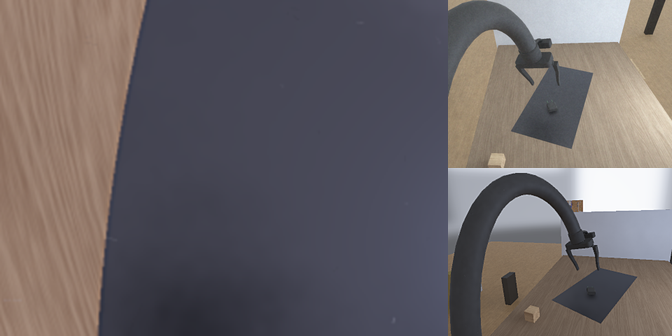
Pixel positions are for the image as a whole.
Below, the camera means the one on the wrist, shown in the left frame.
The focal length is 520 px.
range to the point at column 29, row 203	23.2 cm
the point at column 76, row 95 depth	24.2 cm
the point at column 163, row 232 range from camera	23.1 cm
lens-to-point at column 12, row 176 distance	23.4 cm
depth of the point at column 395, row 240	23.5 cm
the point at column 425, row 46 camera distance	25.4 cm
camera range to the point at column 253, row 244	23.2 cm
